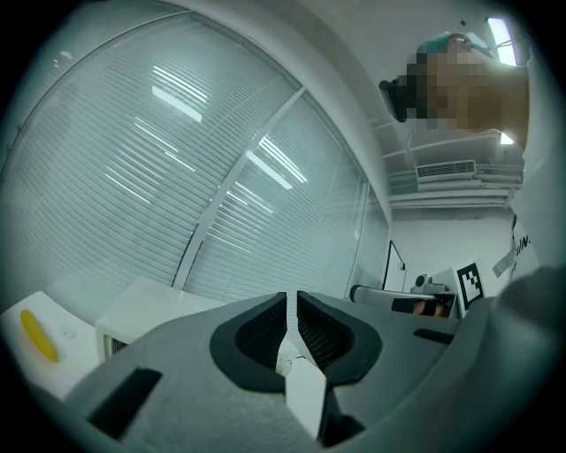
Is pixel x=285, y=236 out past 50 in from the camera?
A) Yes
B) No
B
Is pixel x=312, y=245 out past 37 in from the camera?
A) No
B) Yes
A
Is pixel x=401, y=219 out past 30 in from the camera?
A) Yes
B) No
A
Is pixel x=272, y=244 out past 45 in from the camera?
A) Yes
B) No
B
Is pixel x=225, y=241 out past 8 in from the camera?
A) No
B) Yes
B
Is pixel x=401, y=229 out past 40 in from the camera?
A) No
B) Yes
B
